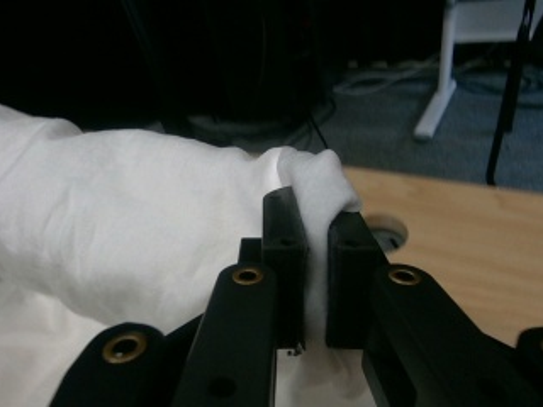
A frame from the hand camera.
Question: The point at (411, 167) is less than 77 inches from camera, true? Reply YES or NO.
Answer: YES

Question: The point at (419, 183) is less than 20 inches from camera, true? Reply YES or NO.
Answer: YES

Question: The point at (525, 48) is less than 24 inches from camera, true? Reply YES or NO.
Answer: NO

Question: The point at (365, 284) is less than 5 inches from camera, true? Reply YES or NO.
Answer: YES

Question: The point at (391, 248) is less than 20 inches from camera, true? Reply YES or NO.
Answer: YES

